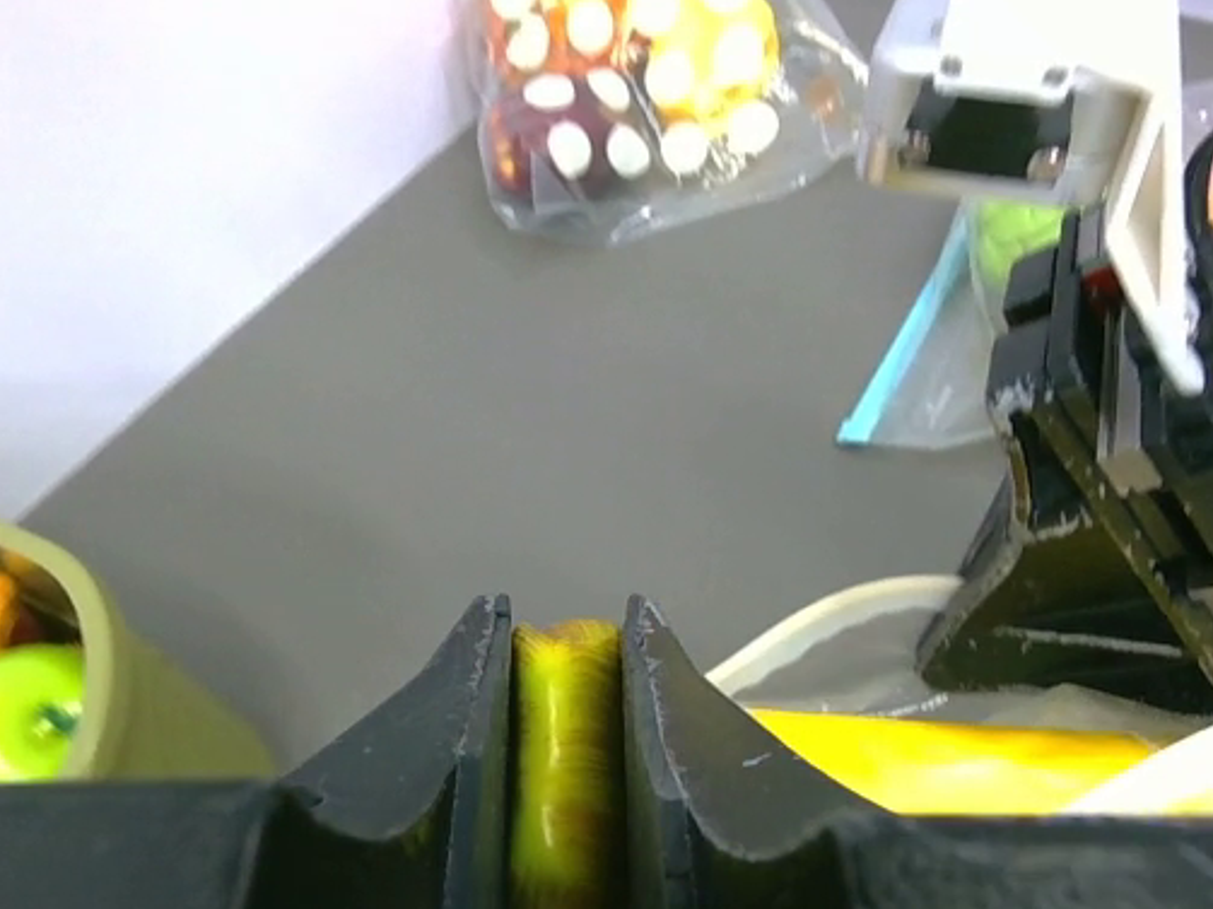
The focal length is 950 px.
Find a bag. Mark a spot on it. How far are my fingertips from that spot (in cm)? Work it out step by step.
Where the fingertips would meet: pixel (568, 622), depth ≈ 14.9 cm
Bag: pixel (664, 71), depth ≈ 56.3 cm
Ahead = object depth − fingertip depth = 56.3 − 14.9 = 41.4 cm
Right of the fingertips ≈ 6.0 cm
Down from the fingertips ≈ -27.7 cm
Total distance = √(ahead² + right² + down²) = √(41.4² + 6.0² + (-27.7)²) = 50.2 cm
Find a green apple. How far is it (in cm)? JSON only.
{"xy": [1, 726], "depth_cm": 29.0}
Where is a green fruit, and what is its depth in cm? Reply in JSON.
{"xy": [1014, 232], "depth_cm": 43.4}
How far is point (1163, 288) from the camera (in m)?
0.149
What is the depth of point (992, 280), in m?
0.446
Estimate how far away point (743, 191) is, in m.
0.558
